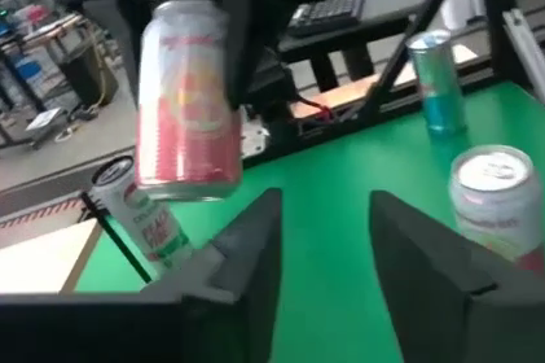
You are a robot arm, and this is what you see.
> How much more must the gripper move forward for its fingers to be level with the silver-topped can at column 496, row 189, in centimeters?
17.1 centimeters
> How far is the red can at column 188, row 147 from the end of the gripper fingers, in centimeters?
14.3 centimeters
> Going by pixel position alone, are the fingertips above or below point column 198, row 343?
Above
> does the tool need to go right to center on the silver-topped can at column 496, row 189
Yes
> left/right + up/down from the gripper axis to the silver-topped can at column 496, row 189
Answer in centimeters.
Right: 13.8 centimeters and down: 8.5 centimeters
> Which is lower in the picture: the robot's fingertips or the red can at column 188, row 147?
The robot's fingertips
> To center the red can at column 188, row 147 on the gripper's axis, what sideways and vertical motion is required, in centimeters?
Left: 6.7 centimeters and down: 3.2 centimeters
